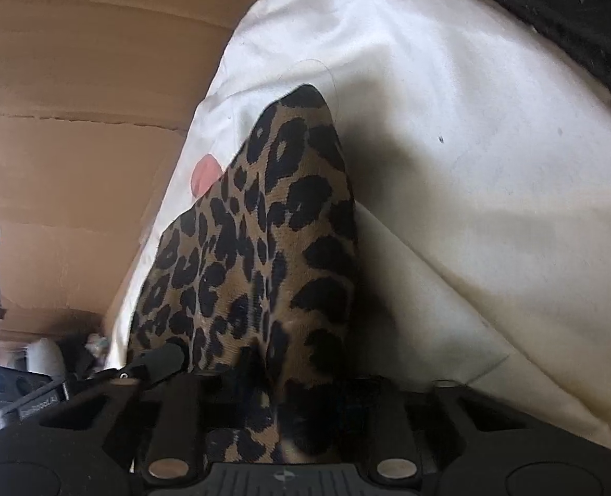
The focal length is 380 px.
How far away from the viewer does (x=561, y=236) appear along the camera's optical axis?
0.09 metres

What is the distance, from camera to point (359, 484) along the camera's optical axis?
5.1 centimetres

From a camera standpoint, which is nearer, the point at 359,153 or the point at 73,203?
the point at 359,153

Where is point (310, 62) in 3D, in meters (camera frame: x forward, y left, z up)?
(0.175, -0.003, 0.092)

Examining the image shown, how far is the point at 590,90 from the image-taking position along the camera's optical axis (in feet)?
0.25

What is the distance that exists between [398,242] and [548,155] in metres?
0.06

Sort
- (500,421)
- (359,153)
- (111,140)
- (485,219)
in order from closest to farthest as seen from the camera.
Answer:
(500,421), (485,219), (359,153), (111,140)

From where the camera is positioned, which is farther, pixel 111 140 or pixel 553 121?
pixel 111 140

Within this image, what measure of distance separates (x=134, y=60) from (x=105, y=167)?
0.13 meters

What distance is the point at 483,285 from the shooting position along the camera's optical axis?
103 mm

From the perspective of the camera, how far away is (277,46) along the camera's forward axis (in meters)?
0.20

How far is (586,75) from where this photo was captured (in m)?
0.08

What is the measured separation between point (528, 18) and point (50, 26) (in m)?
0.29

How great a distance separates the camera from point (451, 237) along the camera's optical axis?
0.11 meters

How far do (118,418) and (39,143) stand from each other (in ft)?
1.09

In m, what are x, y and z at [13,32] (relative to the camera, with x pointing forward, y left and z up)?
(0.186, 0.210, 0.162)

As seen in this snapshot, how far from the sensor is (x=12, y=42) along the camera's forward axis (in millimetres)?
192

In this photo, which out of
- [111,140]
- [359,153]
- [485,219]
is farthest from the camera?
[111,140]

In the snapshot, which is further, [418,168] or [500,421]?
[418,168]

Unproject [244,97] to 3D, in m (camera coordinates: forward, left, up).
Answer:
(0.221, 0.037, 0.092)

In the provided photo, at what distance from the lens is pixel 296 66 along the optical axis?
184 mm

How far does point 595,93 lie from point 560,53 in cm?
1.7

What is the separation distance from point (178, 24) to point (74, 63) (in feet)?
0.29
